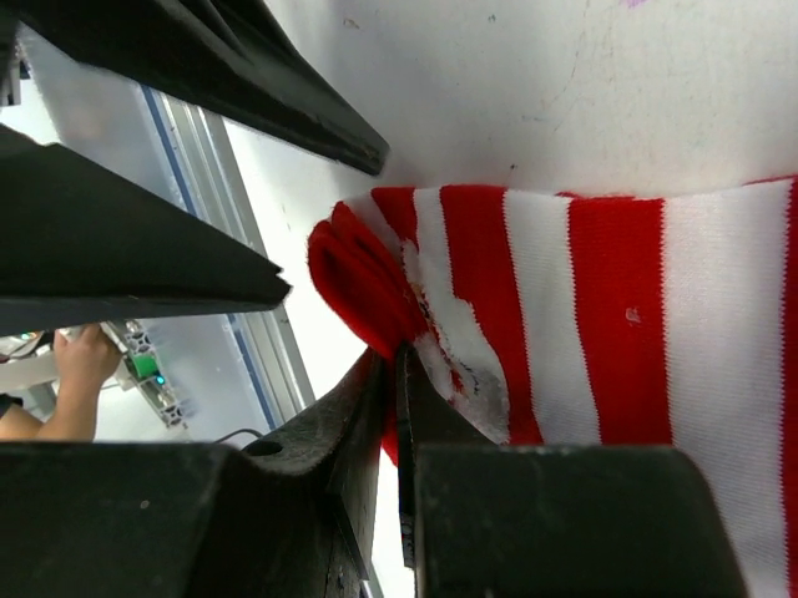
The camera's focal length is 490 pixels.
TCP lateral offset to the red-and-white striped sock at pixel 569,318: Right: 1.4 in
